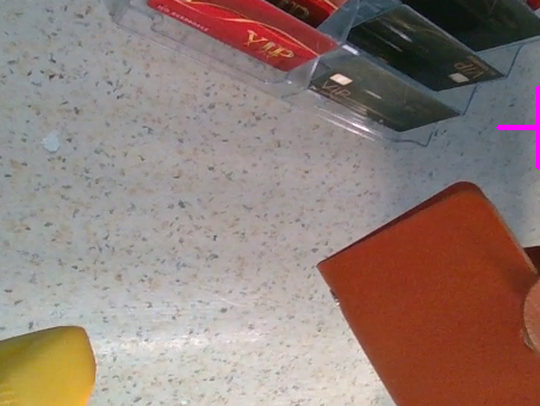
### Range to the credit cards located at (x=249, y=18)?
around 0.225 meters

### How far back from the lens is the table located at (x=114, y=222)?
around 0.258 meters

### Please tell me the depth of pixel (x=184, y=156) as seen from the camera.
around 0.265 meters

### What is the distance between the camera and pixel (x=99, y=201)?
around 0.252 meters

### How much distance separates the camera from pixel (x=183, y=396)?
around 0.300 meters

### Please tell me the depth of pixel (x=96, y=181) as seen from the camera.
around 0.249 meters

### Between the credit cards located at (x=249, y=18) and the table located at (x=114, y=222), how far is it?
around 0.128 meters

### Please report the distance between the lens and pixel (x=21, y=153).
around 0.232 meters

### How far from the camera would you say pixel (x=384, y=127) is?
around 0.316 meters

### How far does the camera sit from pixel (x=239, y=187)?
around 0.283 meters

